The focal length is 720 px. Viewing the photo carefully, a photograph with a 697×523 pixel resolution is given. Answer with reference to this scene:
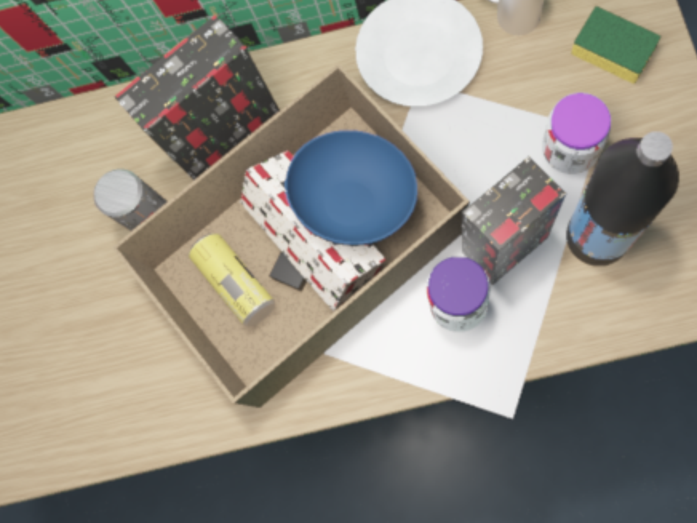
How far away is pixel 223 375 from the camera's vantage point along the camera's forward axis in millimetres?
922

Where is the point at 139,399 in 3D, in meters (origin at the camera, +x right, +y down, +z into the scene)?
(-0.286, 0.190, 1.020)

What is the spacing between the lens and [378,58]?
108.5 cm

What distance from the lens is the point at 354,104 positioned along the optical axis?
1.046m

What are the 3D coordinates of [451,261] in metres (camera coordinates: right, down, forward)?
(0.127, 0.000, 0.876)

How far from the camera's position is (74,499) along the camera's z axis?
6.437 feet

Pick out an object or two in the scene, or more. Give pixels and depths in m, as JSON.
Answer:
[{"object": "bowl", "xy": [350, 187], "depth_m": 0.975}, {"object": "box", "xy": [510, 219], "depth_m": 0.812}, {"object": "bottle", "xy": [622, 199], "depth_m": 0.737}]

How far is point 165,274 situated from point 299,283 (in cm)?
20.4

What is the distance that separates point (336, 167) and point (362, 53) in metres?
0.211

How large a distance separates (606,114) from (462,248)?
0.843 feet

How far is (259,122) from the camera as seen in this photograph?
103.0 cm

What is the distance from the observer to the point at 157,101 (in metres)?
0.881

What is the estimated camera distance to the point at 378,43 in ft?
3.577

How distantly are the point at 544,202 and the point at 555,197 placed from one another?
14 millimetres

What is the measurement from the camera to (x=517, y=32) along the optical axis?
1062mm
